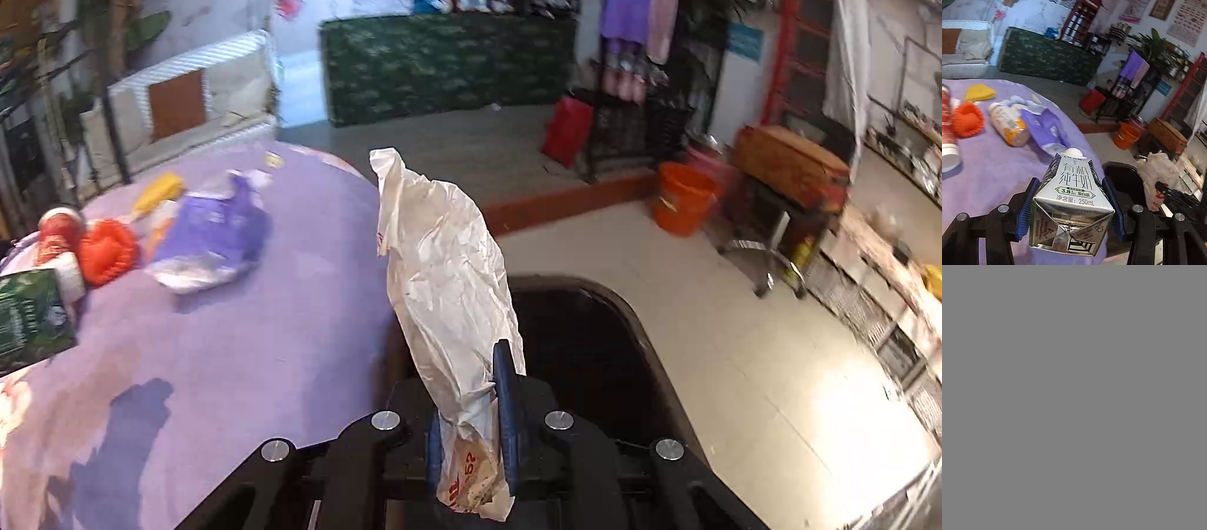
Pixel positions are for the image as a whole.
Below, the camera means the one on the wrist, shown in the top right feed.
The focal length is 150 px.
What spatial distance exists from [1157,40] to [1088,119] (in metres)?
1.591

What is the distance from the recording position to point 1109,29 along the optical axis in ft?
8.276

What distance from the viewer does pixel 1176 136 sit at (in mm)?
1376

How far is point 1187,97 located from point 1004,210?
91.60 inches

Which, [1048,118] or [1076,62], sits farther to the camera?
[1076,62]

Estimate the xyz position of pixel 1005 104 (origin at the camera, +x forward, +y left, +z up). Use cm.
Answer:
(41.6, 20.8, 8.8)

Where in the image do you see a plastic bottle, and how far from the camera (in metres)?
(1009, 125), 0.304 metres

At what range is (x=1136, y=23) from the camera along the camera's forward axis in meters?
2.199

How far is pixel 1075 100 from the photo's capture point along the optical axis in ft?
7.162

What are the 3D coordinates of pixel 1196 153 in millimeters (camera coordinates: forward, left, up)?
(1623, -1778, -268)

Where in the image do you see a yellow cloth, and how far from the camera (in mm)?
(979,92), 368 mm

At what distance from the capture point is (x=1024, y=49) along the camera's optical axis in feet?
6.398

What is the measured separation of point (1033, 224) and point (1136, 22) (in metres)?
3.369

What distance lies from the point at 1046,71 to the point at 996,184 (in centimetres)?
250.6

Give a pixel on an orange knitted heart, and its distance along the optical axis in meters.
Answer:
[968,120], 0.259 meters

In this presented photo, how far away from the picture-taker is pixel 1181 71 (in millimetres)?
1705

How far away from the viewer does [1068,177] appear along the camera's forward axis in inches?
4.24

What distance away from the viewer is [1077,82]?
2.905 m

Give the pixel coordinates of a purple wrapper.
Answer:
(1044, 128)

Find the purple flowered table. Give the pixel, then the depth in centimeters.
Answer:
[979,188], 18.9 centimeters

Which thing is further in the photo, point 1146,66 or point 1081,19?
point 1081,19

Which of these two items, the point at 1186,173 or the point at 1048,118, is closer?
the point at 1048,118
